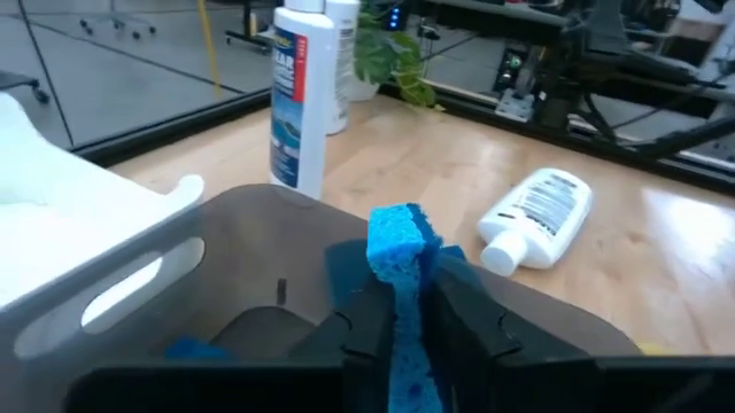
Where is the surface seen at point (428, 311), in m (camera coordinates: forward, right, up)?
(0.093, 0.015, -0.025)

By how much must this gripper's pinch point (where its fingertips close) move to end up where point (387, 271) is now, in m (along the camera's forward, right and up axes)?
(-0.018, -0.006, 0.004)

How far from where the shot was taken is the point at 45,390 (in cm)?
13.6

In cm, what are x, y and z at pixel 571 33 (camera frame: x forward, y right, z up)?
(50.5, 27.5, 24.2)

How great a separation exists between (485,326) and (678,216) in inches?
19.30

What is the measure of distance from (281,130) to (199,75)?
3.49 meters

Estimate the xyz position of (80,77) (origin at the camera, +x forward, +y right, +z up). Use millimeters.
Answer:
(2818, -2215, 1020)

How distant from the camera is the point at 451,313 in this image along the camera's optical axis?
0.08 meters

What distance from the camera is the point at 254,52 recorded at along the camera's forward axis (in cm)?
414.1

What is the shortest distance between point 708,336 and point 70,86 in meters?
3.53

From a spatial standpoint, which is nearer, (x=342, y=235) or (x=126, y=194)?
(x=342, y=235)

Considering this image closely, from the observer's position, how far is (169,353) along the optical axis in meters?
0.17

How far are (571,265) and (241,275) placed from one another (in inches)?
10.49

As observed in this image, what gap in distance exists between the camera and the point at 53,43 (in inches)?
132.32

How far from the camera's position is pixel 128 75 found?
301.6cm

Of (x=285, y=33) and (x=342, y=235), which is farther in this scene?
(x=285, y=33)

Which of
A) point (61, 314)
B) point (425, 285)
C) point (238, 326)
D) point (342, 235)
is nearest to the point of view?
point (425, 285)

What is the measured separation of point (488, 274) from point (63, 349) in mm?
170

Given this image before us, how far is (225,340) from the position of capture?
8.13 inches

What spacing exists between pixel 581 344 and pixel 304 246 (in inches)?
5.28

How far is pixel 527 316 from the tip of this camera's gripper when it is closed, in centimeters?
7.7

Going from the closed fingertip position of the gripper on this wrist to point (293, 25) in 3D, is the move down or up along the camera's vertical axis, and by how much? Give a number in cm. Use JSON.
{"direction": "up", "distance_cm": 14.6}

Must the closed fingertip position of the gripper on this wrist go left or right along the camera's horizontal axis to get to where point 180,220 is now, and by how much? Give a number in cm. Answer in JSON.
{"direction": "left", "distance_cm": 9.6}

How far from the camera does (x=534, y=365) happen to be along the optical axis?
0.05m

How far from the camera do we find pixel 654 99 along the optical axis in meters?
0.84

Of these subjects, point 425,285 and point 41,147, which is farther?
point 41,147

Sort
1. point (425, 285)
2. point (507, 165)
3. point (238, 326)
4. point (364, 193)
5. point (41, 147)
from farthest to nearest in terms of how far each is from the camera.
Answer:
point (507, 165)
point (364, 193)
point (41, 147)
point (238, 326)
point (425, 285)
